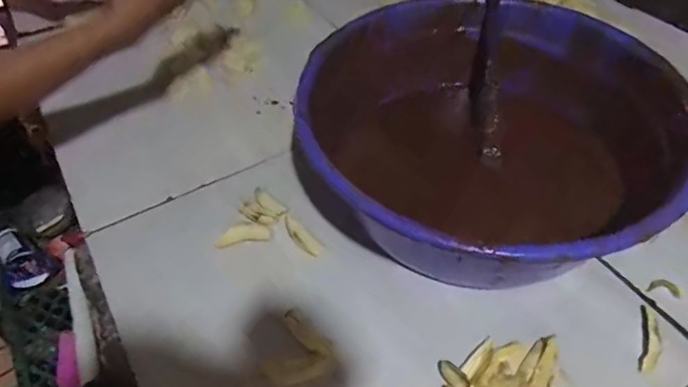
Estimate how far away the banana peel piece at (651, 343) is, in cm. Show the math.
Endpoints: (649, 307), (646, 373)
Actual size ≈ 6.6 cm
Apparent size = √((649 - 646)² + (373 - 307)²) = 66 px
Focal length ≈ 530 px
Distance = focal length × actual size / apparent size = 530 × 6.6 / 66 = 53.0 cm
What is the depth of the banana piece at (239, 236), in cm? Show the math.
Endpoints: (215, 242), (271, 233)
Actual size ≈ 6.6 cm
Apparent size = √((271 - 215)² + (242 - 233)²) = 57 px
Distance = focal length × actual size / apparent size = 530 × 6.6 / 57 = 61.4 cm
